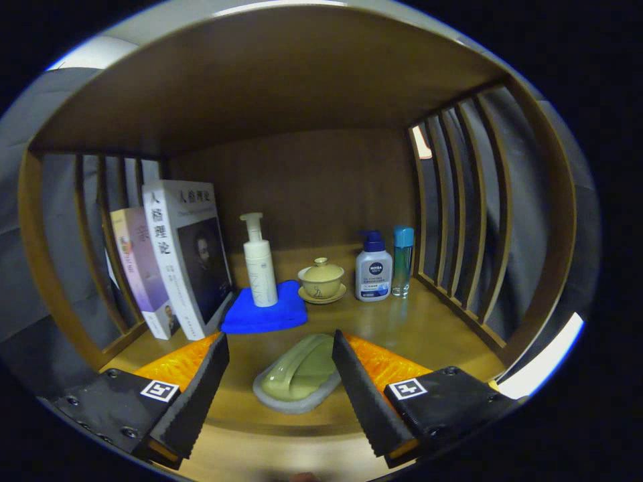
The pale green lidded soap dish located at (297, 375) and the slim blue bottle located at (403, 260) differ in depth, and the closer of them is the pale green lidded soap dish.
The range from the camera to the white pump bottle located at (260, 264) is 34.0 cm.
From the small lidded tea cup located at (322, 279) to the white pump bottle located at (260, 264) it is 10.5 cm.
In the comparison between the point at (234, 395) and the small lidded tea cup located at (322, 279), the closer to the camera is the point at (234, 395).
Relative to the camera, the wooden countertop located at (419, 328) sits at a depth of 27.3 cm.
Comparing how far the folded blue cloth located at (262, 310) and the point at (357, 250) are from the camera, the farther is the point at (357, 250).
